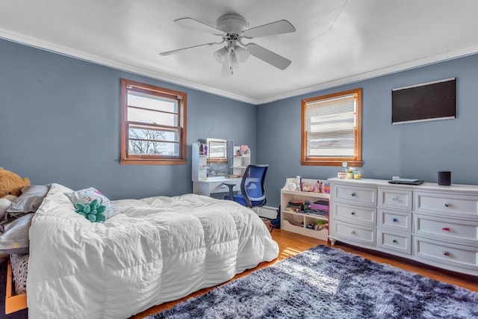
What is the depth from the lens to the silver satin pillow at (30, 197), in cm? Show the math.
Edges: (7, 211), (49, 185)
Physical span across the view: about 36.0 cm
Span in the image = sqrt((49 - 7)^2 + (211 - 185)^2) = 49 px
Focal length: about 240 px
Distance = focal length * physical span / span in the image = 240 * 36.0 / 49 = 176.3 cm
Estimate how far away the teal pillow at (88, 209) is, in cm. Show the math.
Edges: (75, 210), (105, 210)
Physical span across the view: about 24.5 cm
Span in the image = 105 - 75 = 30 px
Distance = focal length * physical span / span in the image = 240 * 24.5 / 30 = 196.0 cm
